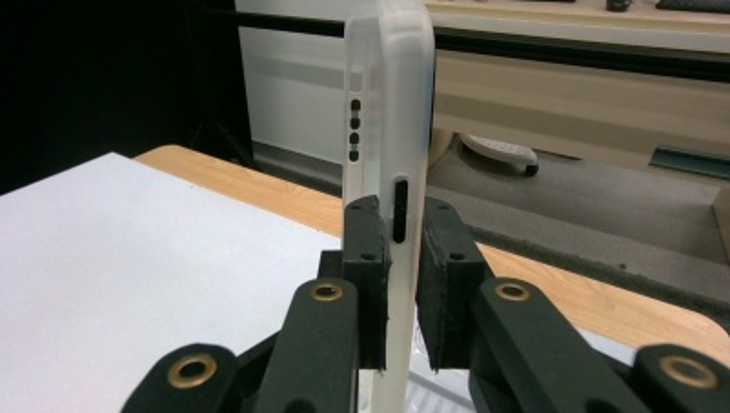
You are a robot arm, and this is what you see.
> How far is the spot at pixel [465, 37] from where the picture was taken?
95 cm.
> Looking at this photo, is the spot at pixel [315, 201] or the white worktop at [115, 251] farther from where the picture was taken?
The spot at pixel [315, 201].
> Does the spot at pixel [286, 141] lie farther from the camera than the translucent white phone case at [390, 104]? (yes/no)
Yes.
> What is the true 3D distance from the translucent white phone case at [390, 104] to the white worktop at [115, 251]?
45 cm.
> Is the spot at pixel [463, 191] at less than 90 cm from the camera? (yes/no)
No.
